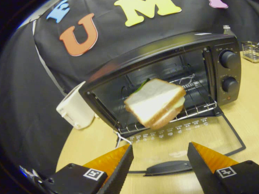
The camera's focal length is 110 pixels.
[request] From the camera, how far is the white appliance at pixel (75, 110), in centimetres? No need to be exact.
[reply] 43 cm.
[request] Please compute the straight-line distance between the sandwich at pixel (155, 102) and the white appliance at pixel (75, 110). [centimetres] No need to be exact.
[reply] 36 cm.
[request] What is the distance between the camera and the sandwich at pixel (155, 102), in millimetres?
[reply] 191 mm.
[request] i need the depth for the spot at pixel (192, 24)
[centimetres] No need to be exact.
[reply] 43 cm.
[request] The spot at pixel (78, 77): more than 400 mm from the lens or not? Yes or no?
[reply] Yes.
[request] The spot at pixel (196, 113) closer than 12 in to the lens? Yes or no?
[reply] Yes.
